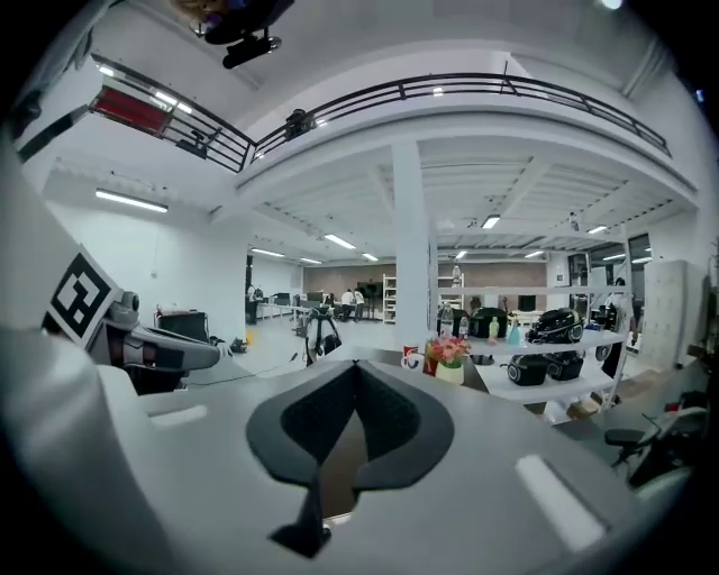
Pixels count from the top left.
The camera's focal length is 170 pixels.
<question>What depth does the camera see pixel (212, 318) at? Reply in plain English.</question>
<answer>The z-distance from the camera to pixel (212, 318) is 2.54 metres.</answer>
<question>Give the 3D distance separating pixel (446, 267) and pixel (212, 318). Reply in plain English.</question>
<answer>Straight-line distance, pixel (446, 267) to pixel (212, 318): 5.92 metres.</answer>
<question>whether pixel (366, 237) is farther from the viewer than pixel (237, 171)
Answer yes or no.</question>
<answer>Yes</answer>
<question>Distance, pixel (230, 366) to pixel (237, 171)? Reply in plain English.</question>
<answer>The direct distance between pixel (230, 366) and pixel (237, 171) works out to 2.83 metres.</answer>
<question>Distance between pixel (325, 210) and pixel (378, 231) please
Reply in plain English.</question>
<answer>Measured point to point, pixel (325, 210) and pixel (378, 231) are 1.46 metres apart.</answer>
